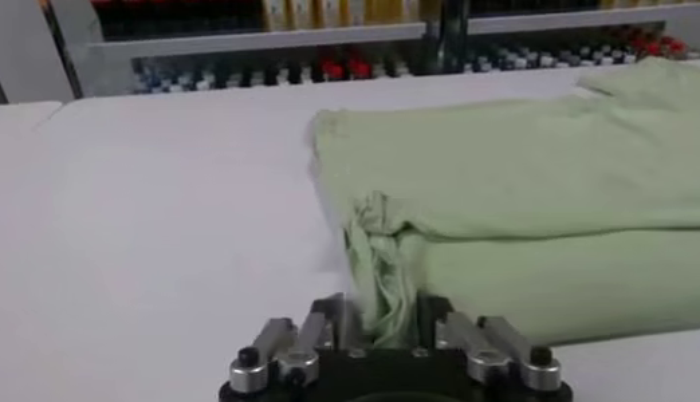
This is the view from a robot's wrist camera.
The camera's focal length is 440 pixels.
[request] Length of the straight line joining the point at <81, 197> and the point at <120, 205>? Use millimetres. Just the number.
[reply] 40
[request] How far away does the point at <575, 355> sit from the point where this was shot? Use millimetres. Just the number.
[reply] 234
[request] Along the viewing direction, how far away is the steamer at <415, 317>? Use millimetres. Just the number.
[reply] Steamer not visible.
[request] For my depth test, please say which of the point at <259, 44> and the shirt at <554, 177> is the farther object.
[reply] point at <259, 44>
